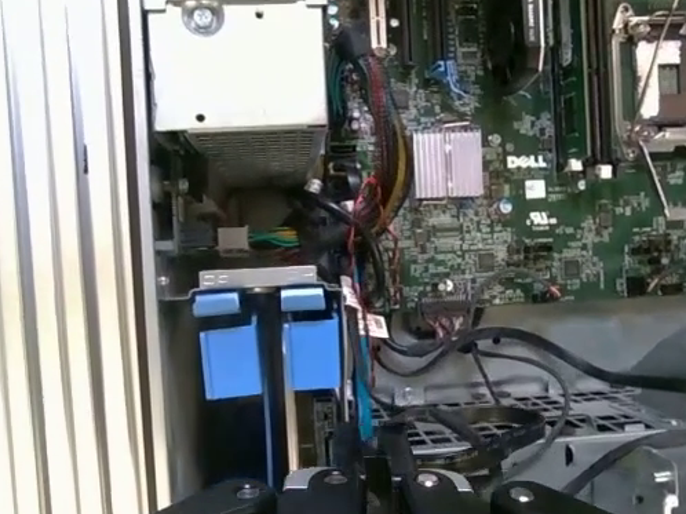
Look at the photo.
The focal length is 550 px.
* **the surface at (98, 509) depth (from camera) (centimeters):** 34.0
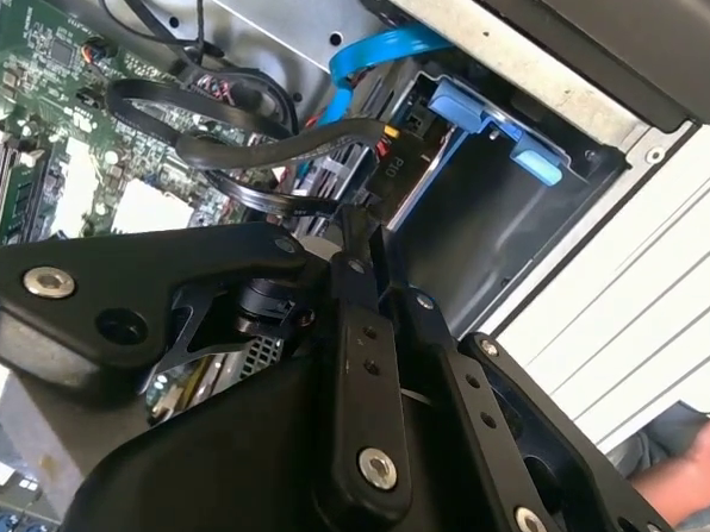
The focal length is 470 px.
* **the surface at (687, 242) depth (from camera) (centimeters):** 32.9
